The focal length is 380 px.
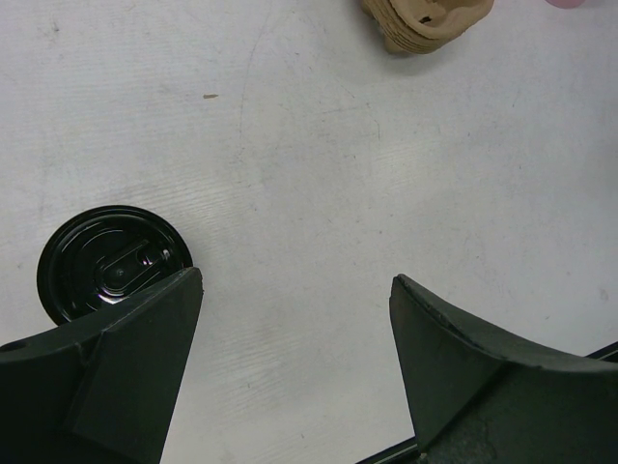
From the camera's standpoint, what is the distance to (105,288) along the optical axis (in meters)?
0.252

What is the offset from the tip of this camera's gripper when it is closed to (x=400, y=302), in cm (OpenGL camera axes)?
(3.7, -0.5, 1.9)

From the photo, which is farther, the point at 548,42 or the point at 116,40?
the point at 548,42

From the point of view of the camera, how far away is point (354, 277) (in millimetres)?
347

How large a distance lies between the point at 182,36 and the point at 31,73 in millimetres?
117

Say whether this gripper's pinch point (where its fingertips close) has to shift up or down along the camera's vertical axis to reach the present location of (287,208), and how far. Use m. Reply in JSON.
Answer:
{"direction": "up", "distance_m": 0.042}

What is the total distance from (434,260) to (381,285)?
0.201ft

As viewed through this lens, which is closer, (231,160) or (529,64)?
(231,160)

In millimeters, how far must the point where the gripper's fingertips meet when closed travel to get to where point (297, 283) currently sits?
184

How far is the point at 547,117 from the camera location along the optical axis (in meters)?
0.422

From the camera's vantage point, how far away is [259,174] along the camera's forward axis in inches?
12.92

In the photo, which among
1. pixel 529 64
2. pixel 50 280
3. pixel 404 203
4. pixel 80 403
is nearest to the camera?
pixel 80 403

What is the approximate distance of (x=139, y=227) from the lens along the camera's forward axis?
0.251 m

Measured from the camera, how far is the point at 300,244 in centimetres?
33.5

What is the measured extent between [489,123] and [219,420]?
38.8cm

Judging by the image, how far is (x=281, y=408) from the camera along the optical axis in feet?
1.056

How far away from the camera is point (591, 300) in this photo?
42.4 cm

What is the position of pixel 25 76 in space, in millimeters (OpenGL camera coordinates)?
(-212, 120, -282)

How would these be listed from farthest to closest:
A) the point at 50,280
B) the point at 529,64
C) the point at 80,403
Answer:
the point at 529,64, the point at 50,280, the point at 80,403

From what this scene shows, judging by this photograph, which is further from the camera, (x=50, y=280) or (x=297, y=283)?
(x=297, y=283)

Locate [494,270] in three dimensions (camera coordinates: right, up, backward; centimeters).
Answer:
(19.4, -3.5, -39.0)

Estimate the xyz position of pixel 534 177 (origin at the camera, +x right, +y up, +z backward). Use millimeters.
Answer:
(249, 65, -411)

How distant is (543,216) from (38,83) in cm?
48.8

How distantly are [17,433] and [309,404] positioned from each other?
29.6 cm

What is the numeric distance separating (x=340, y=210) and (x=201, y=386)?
0.623ft

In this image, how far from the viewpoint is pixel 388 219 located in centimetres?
36.0

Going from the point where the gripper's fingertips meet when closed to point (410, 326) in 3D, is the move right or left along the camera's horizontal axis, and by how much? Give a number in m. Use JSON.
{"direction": "right", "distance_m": 0.037}
